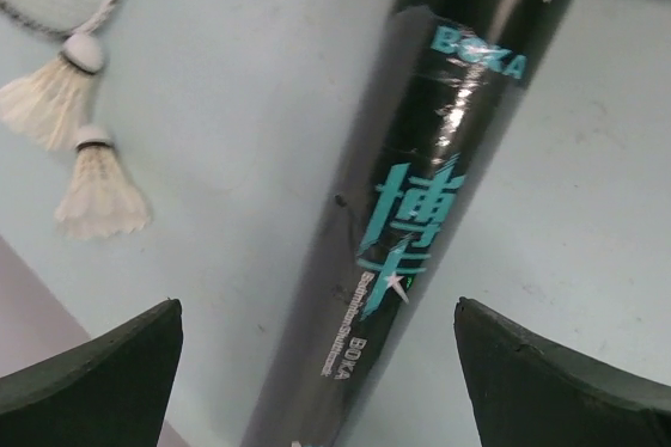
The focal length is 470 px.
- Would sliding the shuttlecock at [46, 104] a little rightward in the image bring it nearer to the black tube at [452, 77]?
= yes
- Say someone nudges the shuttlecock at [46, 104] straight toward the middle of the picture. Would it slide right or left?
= right
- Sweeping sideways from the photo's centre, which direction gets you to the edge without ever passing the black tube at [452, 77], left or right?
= left
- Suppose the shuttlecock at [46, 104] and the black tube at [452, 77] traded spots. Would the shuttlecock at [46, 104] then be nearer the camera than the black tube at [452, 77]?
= yes
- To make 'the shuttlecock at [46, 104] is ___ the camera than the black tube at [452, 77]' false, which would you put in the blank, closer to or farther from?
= closer to
